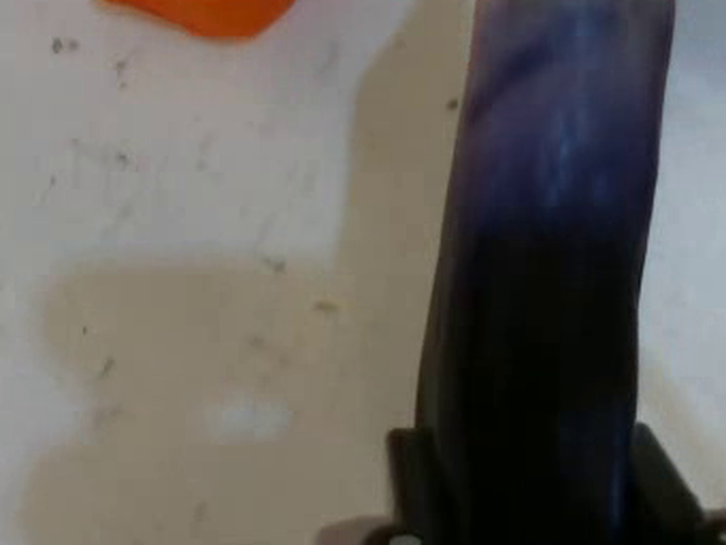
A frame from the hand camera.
Operator: what is distance of point (167, 260) to the camera
Measure in inches. A rough figure will do.
Robot: 12 in.
Operator: In terms of depth, which comes first from the camera: point (573, 260) or point (35, 307)?
Robot: Point (573, 260).
Operator: From where this photo was taken, how far away is point (86, 71)? Measure in inches. A rough figure will do.
Robot: 12 in.
Operator: What depth does the camera see point (718, 182) at? Measure in inches. A rough figure will do.
Robot: 12 in.
